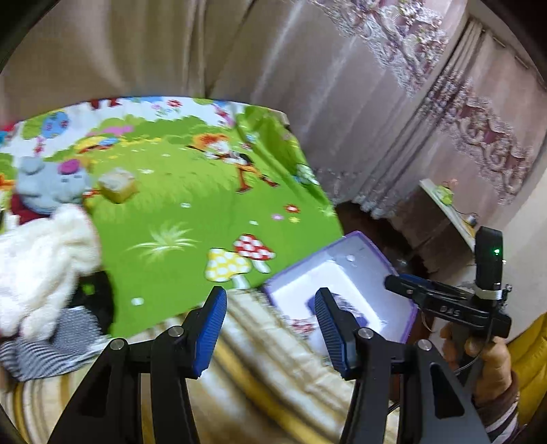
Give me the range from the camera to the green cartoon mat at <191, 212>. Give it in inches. The depth is 12.9 inches.
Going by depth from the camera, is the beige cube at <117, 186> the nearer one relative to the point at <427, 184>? yes
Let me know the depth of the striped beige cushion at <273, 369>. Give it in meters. Roughly 0.140 meters from the viewpoint.
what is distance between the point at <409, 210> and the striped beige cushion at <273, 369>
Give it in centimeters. 197.4 centimeters or so.
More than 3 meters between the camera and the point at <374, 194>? no
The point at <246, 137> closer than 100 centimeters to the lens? yes
